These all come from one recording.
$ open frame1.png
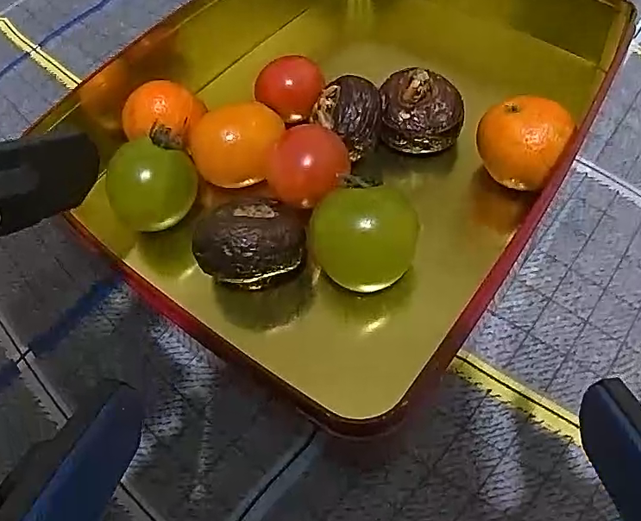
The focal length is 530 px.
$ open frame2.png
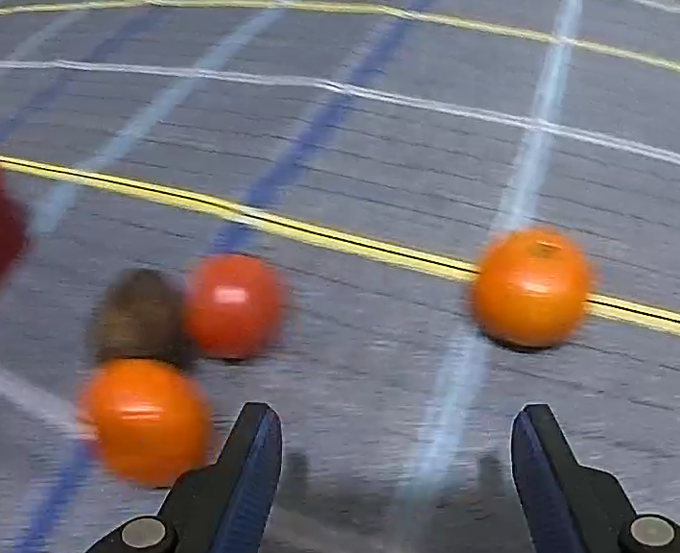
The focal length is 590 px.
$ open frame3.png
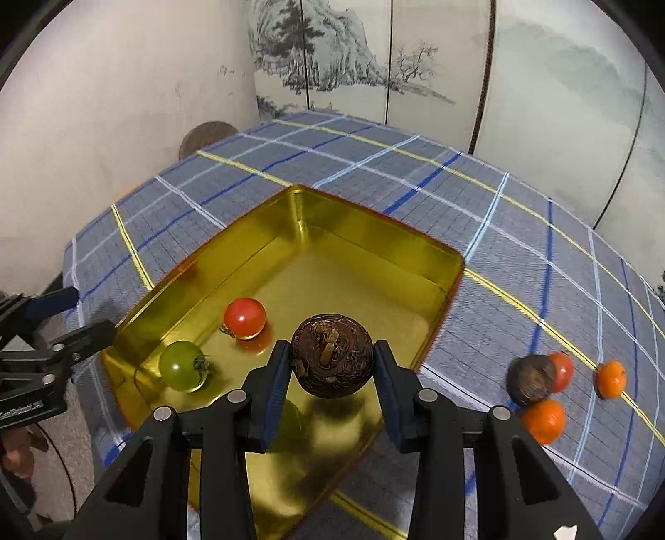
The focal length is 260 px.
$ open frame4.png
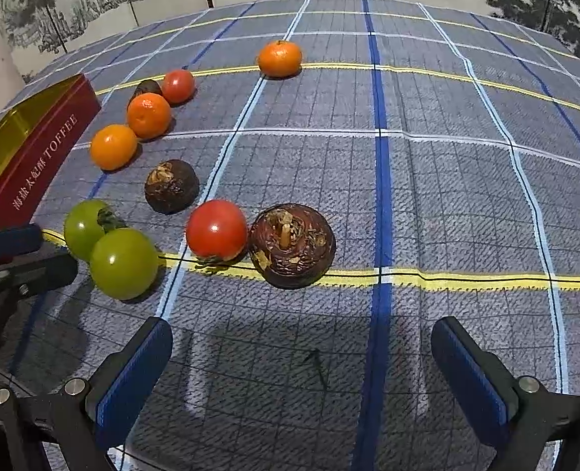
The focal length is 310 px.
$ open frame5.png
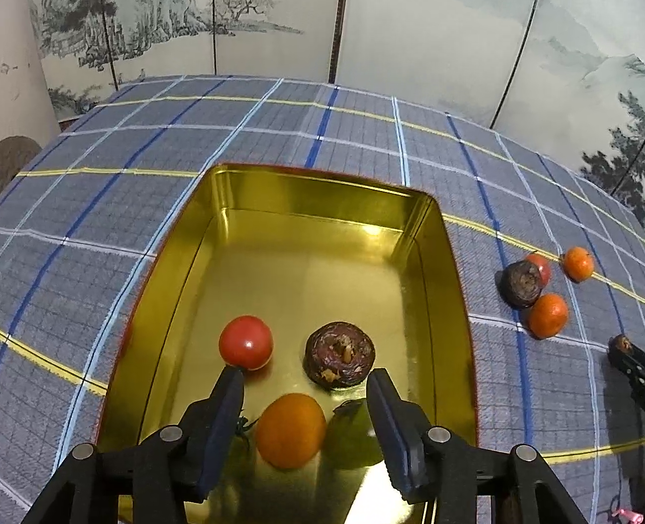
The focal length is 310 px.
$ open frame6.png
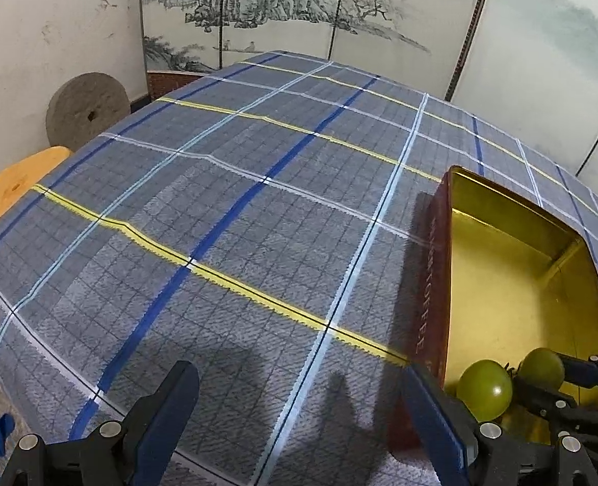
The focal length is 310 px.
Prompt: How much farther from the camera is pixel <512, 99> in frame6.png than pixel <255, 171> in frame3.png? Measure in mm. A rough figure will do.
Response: 329 millimeters

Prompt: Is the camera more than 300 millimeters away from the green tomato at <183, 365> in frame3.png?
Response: Nope

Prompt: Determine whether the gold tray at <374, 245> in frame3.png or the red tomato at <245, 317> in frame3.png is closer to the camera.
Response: The red tomato

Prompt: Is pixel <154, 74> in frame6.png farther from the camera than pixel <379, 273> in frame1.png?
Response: Yep

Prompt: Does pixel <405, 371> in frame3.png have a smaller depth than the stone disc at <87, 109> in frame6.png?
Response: Yep

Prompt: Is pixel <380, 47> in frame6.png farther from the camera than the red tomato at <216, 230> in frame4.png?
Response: Yep

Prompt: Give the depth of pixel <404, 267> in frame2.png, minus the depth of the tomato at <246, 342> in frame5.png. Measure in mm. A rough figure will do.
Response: 63 millimeters

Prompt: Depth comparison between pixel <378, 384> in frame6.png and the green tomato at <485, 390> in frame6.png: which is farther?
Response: Pixel <378, 384> in frame6.png

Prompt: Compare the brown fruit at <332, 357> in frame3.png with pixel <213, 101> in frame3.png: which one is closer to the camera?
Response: The brown fruit at <332, 357> in frame3.png

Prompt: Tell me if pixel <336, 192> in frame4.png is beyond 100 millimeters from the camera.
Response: Yep

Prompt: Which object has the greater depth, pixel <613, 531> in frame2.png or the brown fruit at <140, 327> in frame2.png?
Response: The brown fruit at <140, 327> in frame2.png

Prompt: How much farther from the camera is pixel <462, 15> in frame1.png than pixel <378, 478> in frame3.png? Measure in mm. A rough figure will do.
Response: 149 millimeters

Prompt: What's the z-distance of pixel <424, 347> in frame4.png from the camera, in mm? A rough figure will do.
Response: 119 millimeters

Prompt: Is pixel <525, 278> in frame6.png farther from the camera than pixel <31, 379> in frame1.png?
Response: Yep

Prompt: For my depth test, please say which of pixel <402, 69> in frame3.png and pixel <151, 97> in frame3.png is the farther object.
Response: Pixel <151, 97> in frame3.png

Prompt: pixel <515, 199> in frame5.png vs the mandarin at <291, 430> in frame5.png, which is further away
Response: Pixel <515, 199> in frame5.png

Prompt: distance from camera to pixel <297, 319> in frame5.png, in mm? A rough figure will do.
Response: 198 millimeters

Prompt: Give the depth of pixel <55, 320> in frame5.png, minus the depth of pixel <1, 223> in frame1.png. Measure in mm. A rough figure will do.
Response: 78 millimeters

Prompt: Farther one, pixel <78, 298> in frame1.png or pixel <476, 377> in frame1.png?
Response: Pixel <78, 298> in frame1.png

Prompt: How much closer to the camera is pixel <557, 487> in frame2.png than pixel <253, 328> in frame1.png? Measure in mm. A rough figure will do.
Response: 102 millimeters

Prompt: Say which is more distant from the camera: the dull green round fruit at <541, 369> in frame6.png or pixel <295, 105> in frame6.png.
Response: Pixel <295, 105> in frame6.png

